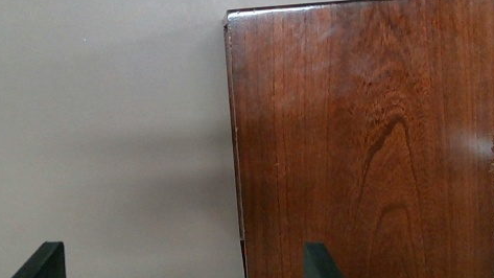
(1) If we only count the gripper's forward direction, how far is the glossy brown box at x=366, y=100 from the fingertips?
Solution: Around 8.9 inches
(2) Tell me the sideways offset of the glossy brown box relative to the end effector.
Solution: 6.3 inches to the right
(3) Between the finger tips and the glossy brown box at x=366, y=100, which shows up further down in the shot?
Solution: The finger tips
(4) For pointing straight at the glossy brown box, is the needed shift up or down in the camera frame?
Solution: Up
